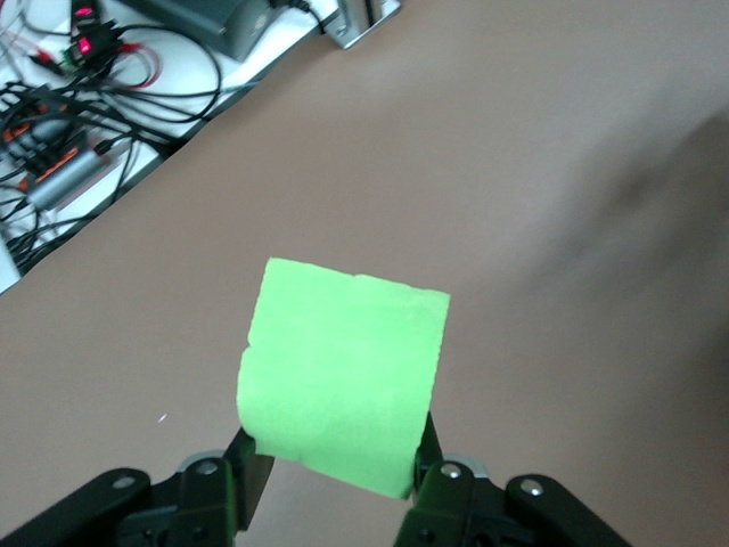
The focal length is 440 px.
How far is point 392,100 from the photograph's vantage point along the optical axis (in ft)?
1.603

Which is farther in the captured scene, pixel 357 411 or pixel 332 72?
pixel 332 72

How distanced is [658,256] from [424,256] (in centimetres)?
22.3

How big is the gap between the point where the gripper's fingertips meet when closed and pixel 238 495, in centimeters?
5.0

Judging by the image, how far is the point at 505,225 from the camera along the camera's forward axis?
44.5 centimetres

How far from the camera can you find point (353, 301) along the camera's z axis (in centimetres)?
13.4

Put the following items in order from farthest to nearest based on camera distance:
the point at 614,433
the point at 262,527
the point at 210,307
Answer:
1. the point at 210,307
2. the point at 262,527
3. the point at 614,433

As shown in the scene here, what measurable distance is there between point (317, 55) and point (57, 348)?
445 mm

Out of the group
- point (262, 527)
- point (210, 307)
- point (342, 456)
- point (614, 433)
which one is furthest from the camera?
point (210, 307)

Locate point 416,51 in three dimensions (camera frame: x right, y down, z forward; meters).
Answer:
(0.054, -0.256, 0.496)

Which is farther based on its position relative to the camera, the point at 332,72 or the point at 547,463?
the point at 332,72

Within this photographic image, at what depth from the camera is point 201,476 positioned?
4.41 inches

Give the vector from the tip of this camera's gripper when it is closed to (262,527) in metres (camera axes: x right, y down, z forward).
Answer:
(-0.092, 0.178, 0.259)

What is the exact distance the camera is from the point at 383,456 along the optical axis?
124mm

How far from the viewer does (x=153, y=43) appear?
553 mm

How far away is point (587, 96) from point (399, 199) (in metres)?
0.224

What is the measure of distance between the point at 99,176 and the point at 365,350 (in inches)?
21.00

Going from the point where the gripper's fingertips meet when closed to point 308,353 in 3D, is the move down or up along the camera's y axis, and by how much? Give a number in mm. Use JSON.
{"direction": "up", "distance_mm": 40}

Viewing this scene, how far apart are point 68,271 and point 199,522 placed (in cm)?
52.5

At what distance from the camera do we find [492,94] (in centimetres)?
47.3

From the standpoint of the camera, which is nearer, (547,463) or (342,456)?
(342,456)

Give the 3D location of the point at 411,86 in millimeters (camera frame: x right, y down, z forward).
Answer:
(48, -214, 488)

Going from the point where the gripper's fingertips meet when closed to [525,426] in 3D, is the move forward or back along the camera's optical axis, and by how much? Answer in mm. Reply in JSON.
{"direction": "forward", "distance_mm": 243}

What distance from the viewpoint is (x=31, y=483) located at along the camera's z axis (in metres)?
0.464

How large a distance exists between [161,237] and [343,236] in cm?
21.0

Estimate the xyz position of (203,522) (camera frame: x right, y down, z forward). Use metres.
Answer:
(-0.033, 0.049, 0.087)

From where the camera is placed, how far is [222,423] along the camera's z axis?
448 millimetres
